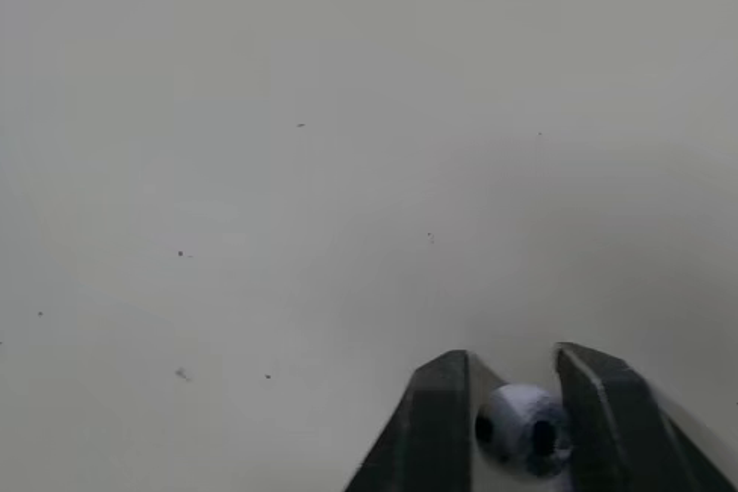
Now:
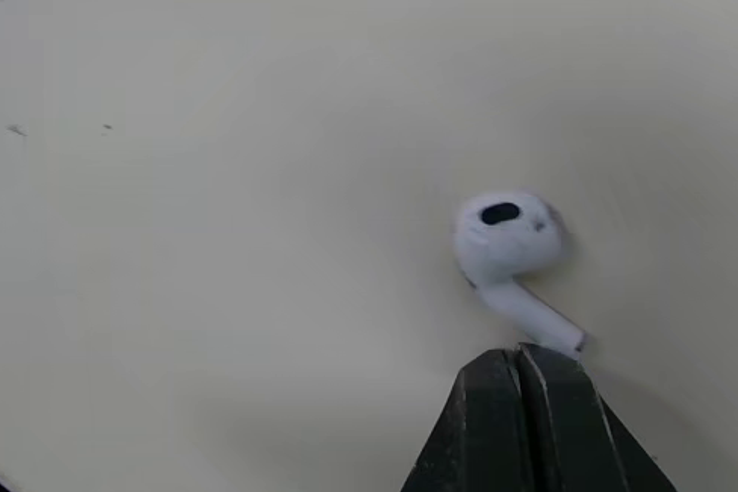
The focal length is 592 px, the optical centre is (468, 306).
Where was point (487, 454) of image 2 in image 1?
on the gripper
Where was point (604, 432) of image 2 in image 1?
on the gripper
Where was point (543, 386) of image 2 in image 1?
on the gripper
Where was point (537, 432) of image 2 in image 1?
on the gripper
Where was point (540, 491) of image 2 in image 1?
on the gripper
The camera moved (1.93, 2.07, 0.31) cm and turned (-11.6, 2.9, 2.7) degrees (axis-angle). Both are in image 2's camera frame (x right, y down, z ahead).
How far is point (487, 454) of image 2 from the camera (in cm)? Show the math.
In image 1: it moves with the camera, so can't triangulate
Depth by eye ≈ 6.6 cm
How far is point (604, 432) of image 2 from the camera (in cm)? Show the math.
In image 1: it moves with the camera, so can't triangulate
Depth by eye ≈ 7.0 cm
